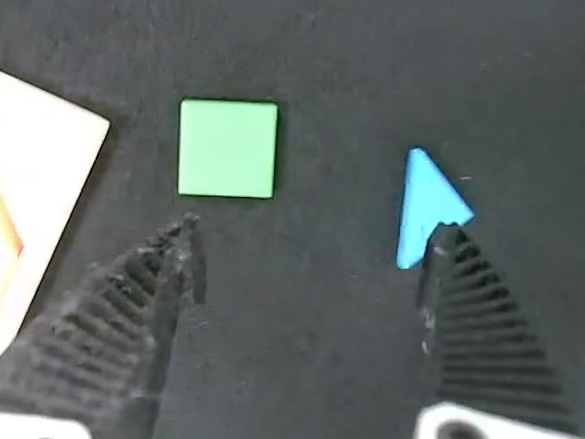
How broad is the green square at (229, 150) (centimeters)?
3.7 cm
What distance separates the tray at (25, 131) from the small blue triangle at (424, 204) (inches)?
6.1 in
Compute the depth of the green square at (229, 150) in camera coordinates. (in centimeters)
22.7 cm
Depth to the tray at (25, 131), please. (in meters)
0.229 m
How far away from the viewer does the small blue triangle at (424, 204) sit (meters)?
0.234 m
